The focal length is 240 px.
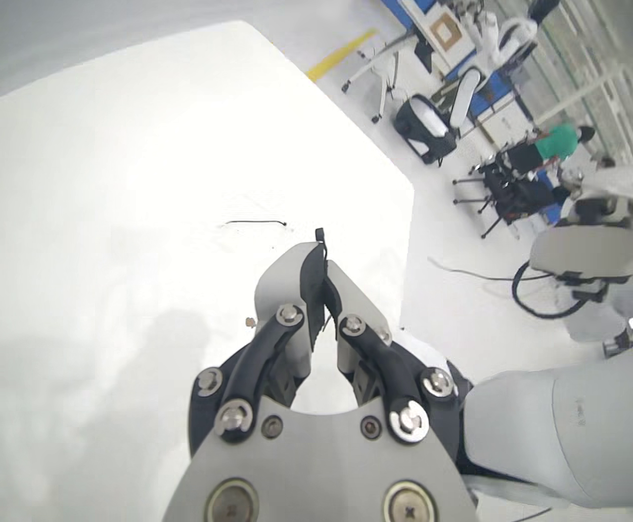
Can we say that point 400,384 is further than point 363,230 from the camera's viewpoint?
No

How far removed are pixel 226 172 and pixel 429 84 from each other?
452.5cm

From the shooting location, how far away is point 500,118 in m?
4.419

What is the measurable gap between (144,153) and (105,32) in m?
1.469

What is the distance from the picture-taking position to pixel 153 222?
0.251m

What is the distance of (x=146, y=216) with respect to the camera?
24.9cm

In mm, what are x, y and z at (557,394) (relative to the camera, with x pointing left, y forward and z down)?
(-370, 338, 211)

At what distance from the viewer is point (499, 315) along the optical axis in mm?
2219

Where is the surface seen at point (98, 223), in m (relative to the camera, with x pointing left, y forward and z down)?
(0.219, 0.220, -0.037)

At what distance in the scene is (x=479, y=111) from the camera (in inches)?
162.33

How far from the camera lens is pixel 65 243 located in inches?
7.83

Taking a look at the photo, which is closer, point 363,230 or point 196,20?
point 363,230

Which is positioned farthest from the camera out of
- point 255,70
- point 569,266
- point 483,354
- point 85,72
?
point 483,354

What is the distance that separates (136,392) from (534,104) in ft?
21.248

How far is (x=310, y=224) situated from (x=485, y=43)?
234.3 centimetres

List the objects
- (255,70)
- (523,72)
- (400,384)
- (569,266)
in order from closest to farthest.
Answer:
1. (400,384)
2. (569,266)
3. (255,70)
4. (523,72)

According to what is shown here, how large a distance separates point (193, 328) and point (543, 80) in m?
6.404

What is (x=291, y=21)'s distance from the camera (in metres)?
2.019

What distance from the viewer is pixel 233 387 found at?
0.203 ft

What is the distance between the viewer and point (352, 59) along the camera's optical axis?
243.0cm

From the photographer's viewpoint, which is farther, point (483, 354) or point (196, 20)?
point (483, 354)

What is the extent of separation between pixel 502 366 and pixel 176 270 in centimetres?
254.5

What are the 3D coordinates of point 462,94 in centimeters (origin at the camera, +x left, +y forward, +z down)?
(-124.0, 200.4, -147.9)
